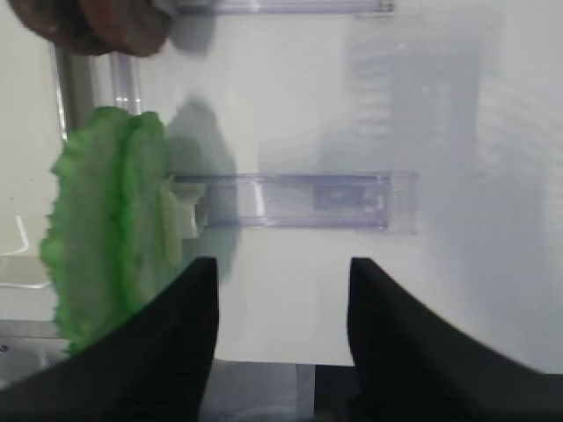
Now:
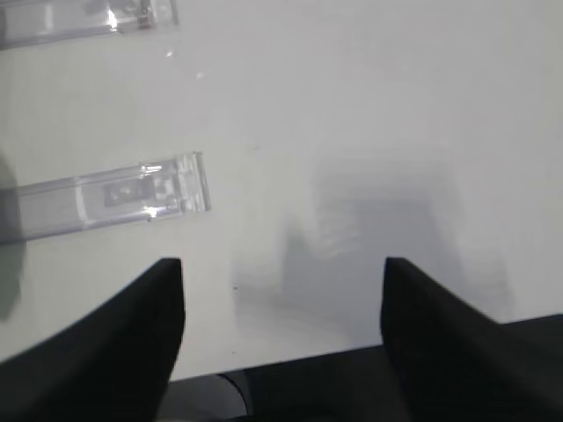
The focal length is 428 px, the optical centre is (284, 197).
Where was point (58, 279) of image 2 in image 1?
[263, 264]
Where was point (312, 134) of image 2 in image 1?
[545, 177]
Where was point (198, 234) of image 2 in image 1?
[397, 251]
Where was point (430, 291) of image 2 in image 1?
on the gripper
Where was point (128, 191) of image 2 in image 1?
[339, 197]
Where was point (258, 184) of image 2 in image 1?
[470, 216]
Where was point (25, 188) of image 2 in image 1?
[242, 177]
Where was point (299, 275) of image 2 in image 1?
[484, 307]
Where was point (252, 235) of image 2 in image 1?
[450, 262]
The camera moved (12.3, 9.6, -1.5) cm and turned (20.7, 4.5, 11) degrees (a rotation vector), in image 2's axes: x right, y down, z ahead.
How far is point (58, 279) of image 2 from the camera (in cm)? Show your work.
Same point in image 1: (263, 264)
Lens distortion: small
Without the rotation = (263, 264) rotated by (-20.7, -4.5, -11) degrees = (255, 447)
Disparity in x = 255 − 58 = 197 px
Pixels from centre = 255 − 284 = -29 px
Depth = (focal length × move right − pixels from centre × move ahead) / disparity = (428 × 12.3 − (-29) × (-1.5)) / 197 = (5264.4 − 43.5) / 197 = 5220.9 / 197 = 26.5 cm
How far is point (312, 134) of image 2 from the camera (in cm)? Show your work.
Same point in image 1: (545, 177)
Lens distortion: small
Without the rotation = (545, 177) rotated by (-20.7, -4.5, -11) degrees = (514, 286)
Disparity in x = 514 − 312 = 202 px
Pixels from centre = 514 − 284 = 230 px
Depth = (focal length × move right − pixels from centre × move ahead) / disparity = (428 × 12.3 − 230 × (-1.5)) / 202 = (5264.4 − (-345)) / 202 = 5609.4 / 202 = 27.8 cm
